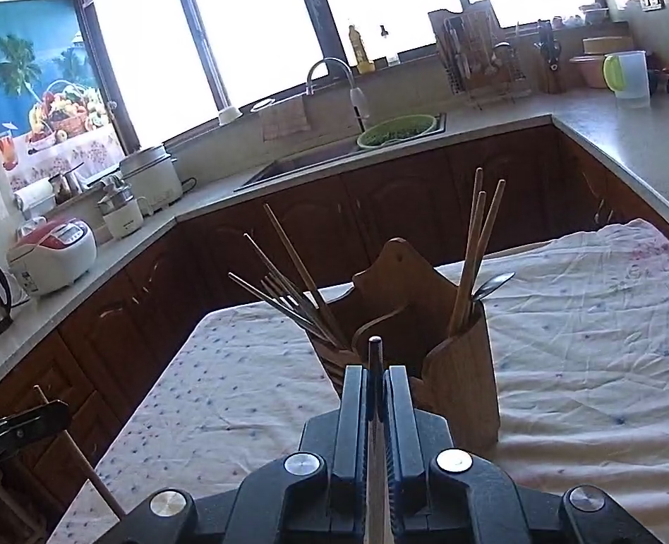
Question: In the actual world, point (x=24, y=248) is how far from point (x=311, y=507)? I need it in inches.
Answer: 60.5 inches.

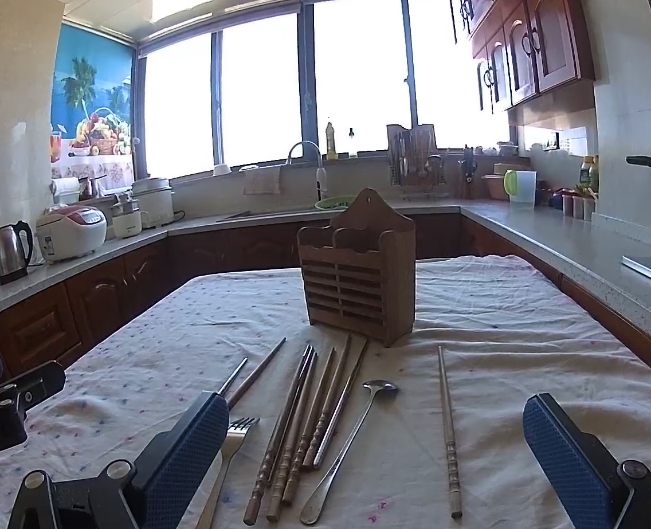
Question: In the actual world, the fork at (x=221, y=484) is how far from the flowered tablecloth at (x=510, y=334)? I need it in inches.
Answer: 14.3 inches.

